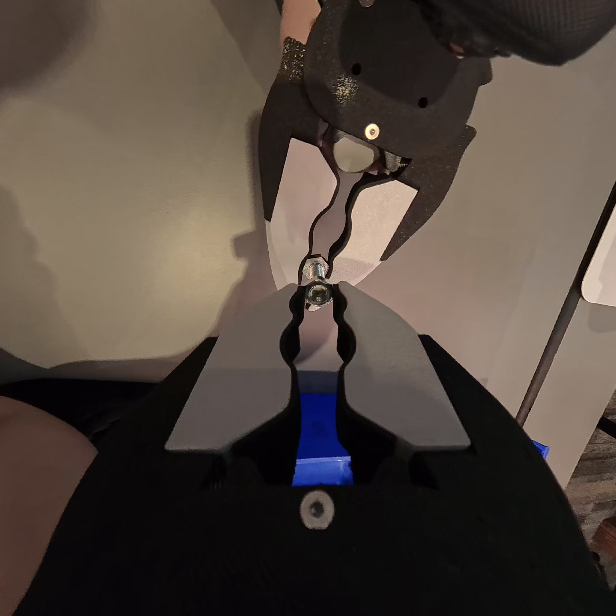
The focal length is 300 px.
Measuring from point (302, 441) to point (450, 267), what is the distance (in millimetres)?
222

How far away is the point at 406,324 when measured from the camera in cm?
10.0

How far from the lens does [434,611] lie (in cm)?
4.0

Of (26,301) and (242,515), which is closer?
(242,515)

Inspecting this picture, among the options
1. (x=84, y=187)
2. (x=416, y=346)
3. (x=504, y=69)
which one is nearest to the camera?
(x=416, y=346)

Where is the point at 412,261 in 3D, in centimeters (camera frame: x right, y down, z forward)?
(10.5, -4.6, 28.9)

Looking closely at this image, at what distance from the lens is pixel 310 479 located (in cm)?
34.7

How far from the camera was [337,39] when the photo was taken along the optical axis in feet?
0.360

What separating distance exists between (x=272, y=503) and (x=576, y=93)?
418 mm

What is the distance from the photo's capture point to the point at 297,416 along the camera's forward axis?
76 mm

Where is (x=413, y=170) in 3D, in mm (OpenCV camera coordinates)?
(51, -65, 136)

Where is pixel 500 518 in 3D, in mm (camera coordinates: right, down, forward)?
(34, 37, 51)

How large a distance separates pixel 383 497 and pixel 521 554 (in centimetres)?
2.1

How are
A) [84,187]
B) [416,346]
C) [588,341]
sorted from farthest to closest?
[588,341] → [84,187] → [416,346]

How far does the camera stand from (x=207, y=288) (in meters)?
0.257

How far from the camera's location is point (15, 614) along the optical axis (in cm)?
4.5

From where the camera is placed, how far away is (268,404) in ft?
0.244

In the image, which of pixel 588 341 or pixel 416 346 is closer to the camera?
pixel 416 346

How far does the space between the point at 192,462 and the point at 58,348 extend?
25.4 centimetres

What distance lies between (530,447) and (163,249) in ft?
0.829

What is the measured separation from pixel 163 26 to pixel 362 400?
0.265m

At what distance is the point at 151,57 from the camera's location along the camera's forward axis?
20.1 cm
